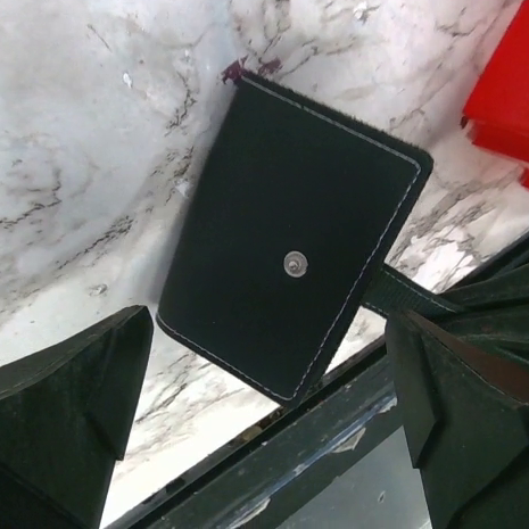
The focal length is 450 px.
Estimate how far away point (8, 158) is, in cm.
13.5
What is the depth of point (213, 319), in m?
0.172
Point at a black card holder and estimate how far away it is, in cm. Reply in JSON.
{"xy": [305, 196], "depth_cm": 15.4}
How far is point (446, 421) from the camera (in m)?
0.100
